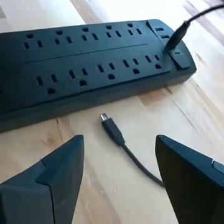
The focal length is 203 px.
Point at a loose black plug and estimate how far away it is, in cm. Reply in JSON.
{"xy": [110, 126], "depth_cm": 20.2}
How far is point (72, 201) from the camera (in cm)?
8.1
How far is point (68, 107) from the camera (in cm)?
18.9
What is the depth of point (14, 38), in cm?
20.0
